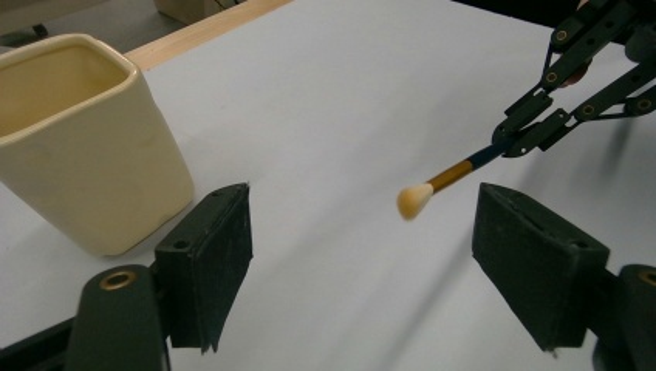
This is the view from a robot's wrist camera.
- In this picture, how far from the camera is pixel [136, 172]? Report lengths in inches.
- Looks like 7.8in.
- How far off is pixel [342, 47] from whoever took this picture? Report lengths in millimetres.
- Roughly 411mm from the viewpoint.
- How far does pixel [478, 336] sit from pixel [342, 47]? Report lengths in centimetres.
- Close to 34.4cm.
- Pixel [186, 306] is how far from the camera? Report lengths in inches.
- 2.7in.
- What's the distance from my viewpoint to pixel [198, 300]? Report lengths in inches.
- 2.7in from the camera.
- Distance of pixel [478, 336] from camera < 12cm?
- No.
